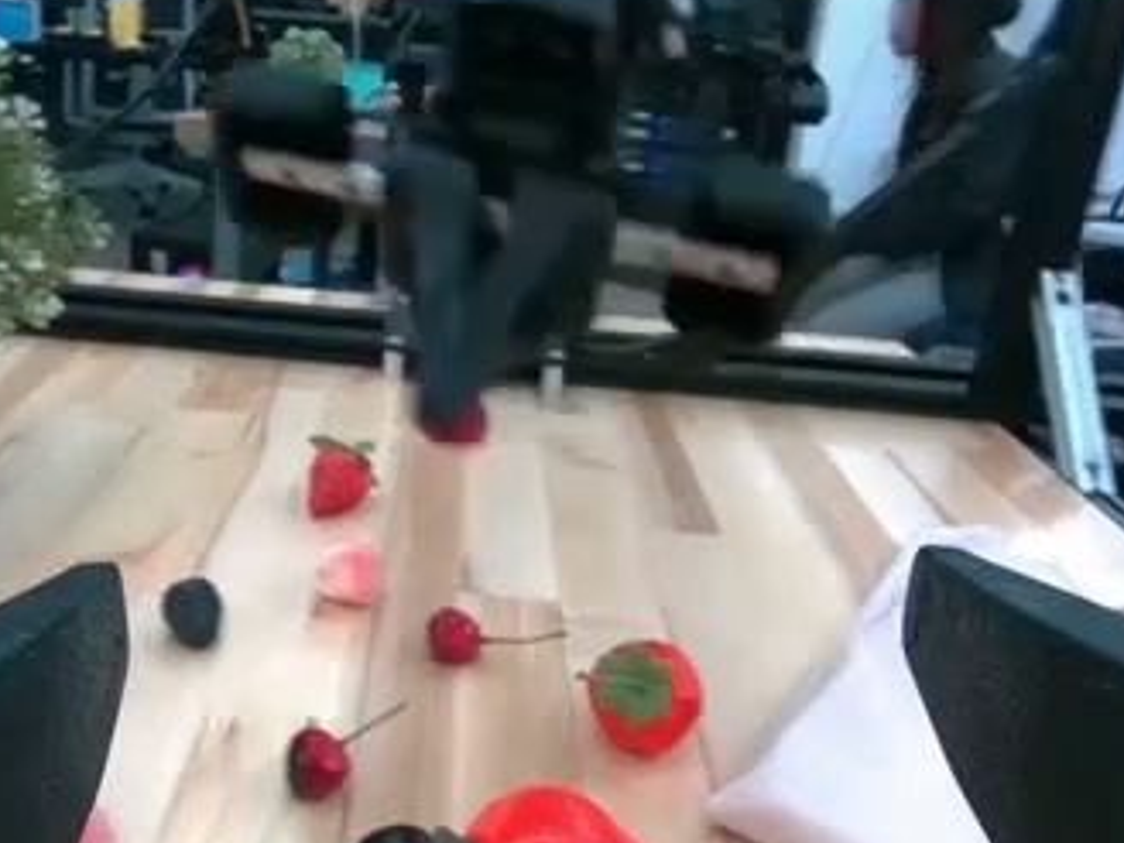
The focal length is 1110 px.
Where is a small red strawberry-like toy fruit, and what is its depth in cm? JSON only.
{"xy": [645, 687], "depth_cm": 39.7}
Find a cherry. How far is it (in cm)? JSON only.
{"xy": [316, 759], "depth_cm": 36.5}
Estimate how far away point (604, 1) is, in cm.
31.4
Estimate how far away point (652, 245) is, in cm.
34.2
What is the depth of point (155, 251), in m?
3.327
